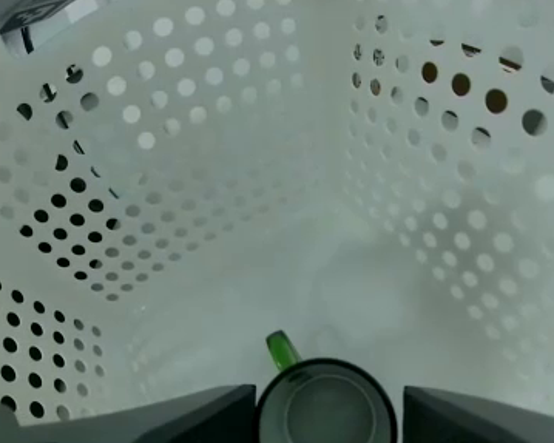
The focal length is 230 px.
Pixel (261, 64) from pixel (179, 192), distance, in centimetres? 8.7 centimetres
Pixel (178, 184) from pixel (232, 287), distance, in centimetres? 8.4 centimetres
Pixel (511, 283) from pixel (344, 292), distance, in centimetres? 10.6 centimetres
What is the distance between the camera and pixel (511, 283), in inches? 2.8 inches
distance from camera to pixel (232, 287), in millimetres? 177 millimetres
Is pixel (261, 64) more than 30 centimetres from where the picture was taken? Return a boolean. False
